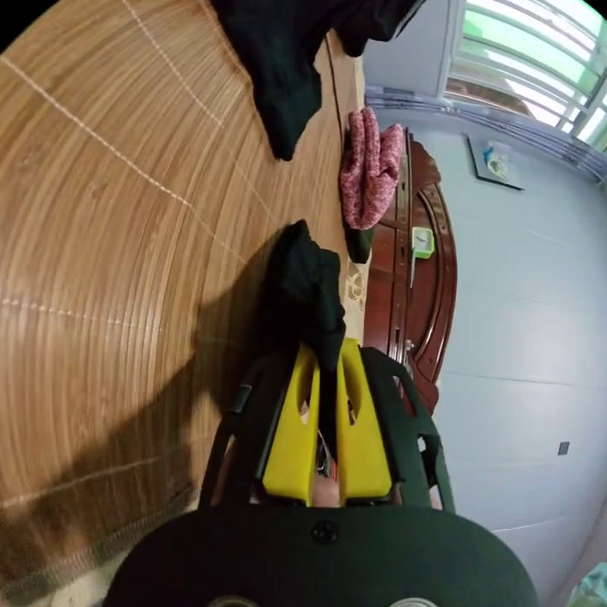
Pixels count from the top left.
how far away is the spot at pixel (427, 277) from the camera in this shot About 5.0 feet.
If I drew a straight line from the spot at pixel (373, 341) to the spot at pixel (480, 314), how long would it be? About 2.9 feet.
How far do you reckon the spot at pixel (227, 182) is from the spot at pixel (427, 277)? About 5.3 feet.
